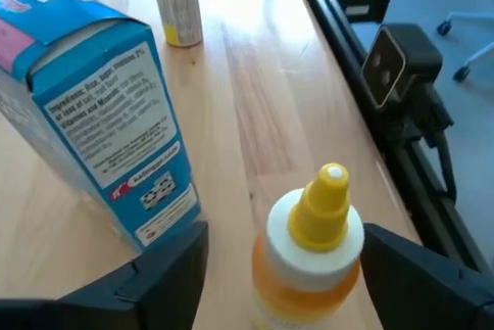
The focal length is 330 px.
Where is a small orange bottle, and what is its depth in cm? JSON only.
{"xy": [308, 245], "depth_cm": 8.3}
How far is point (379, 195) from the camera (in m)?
0.212
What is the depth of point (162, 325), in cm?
6.9
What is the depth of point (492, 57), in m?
1.665
